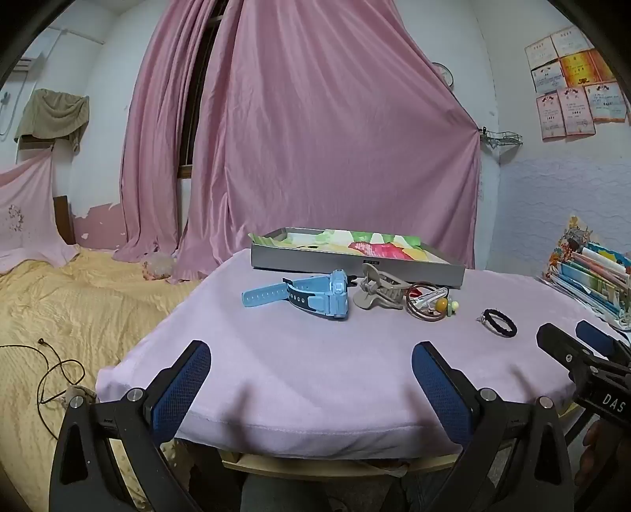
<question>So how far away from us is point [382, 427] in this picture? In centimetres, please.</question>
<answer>about 11.6 cm</answer>
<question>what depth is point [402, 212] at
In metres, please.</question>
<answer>about 1.150 m</answer>
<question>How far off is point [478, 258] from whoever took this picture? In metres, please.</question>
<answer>about 1.301 m</answer>
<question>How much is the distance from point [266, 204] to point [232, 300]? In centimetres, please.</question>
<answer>about 91.9 cm</answer>
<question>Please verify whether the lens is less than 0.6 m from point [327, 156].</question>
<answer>no</answer>
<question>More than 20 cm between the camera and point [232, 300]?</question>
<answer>yes</answer>
